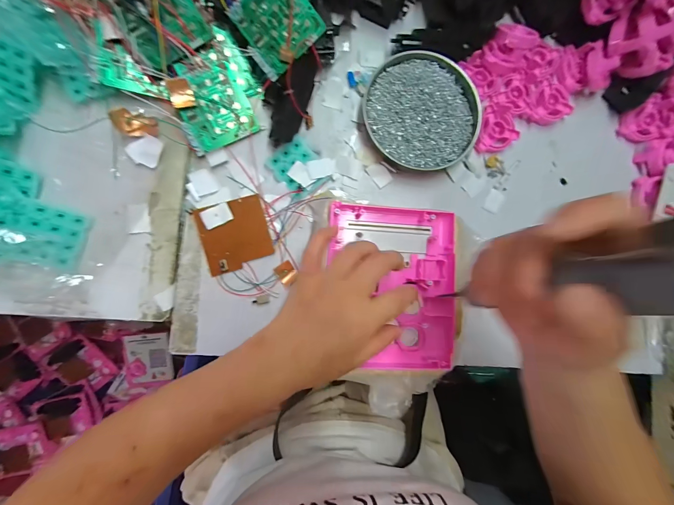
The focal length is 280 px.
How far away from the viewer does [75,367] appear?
83.7 centimetres

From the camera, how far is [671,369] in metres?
0.37

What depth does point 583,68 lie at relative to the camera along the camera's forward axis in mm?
354

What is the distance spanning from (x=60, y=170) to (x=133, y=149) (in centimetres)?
7.7

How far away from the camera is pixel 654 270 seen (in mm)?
114

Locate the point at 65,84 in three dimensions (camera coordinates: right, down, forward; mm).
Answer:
(-277, -171, 290)

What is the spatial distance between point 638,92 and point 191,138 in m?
0.54

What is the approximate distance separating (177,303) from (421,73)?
0.37 metres

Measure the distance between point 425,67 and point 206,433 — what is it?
0.42m

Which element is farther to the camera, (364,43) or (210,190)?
(364,43)

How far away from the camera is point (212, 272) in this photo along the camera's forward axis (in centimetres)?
30.9

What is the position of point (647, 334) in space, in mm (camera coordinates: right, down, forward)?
(407, 108, 373)

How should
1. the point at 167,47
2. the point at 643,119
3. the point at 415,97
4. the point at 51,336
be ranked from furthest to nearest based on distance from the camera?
the point at 51,336 → the point at 643,119 → the point at 415,97 → the point at 167,47

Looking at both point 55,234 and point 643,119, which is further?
point 643,119

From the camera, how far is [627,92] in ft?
1.17

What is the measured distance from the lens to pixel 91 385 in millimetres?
850

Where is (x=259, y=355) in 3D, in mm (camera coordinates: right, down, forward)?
(-62, 82, 227)

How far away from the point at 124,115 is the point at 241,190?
128mm

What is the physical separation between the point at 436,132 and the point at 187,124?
270 mm

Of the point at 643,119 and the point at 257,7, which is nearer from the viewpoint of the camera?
the point at 257,7

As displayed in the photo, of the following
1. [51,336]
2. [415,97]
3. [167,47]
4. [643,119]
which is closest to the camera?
[167,47]

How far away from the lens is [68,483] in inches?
7.82

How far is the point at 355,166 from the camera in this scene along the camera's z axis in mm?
333
